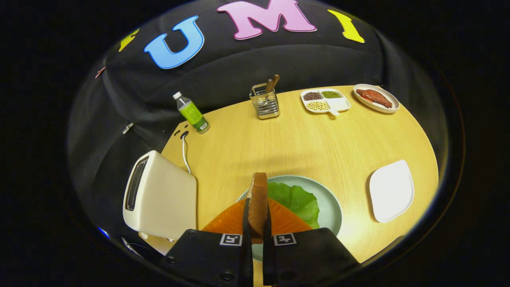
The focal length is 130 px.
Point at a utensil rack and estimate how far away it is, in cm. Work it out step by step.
Position in the image: (265, 104)
Endpoints: (252, 104), (277, 97)
Size in the image = √((277 − 252)² + (104 − 97)²) = 26 px
Real size ≈ 8.1 cm
Distance = focal length × real size ÷ size in the image = 130 × 8.1 ÷ 26 = 40.5 cm
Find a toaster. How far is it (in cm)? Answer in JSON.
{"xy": [159, 199], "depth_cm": 17.5}
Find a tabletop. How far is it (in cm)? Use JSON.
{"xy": [303, 139], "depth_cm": 33.0}
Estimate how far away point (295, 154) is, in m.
0.308
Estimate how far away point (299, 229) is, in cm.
7.8
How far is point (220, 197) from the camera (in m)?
0.288
